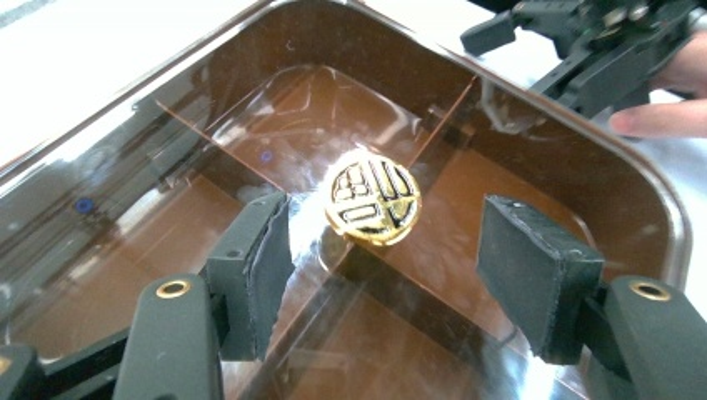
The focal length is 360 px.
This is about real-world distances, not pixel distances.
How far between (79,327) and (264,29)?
7.57 inches

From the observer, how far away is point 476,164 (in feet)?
0.809

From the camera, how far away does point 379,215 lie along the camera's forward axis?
0.120 metres

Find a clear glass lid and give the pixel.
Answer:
[207, 125]

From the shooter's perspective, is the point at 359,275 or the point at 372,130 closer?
the point at 359,275

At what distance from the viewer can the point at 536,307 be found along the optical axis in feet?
0.253

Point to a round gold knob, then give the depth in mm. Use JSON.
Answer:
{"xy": [372, 199], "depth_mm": 123}

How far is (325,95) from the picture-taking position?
260 millimetres

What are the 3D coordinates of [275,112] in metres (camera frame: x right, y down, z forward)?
(-0.053, -0.060, 0.247)

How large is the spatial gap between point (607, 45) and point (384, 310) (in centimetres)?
20.0

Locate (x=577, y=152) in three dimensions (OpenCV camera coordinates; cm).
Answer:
(12.9, -2.8, 20.7)

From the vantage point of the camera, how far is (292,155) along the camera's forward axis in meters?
0.233

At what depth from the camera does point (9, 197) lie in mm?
148

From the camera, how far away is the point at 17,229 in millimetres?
157

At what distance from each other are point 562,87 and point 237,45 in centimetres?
20.0

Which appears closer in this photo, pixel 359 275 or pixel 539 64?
pixel 359 275

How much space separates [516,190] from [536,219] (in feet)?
0.553

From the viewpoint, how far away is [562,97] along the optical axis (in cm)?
21.6

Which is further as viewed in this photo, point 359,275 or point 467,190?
point 467,190
